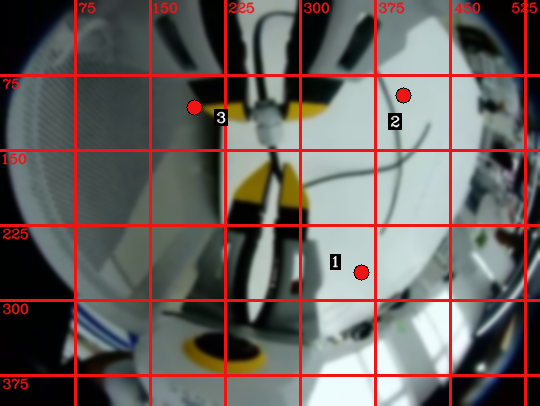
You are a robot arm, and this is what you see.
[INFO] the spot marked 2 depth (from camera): 23.9 centimetres
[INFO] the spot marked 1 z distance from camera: 52.5 centimetres
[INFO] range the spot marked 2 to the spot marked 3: 39.5 centimetres
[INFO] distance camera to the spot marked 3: 21.5 centimetres
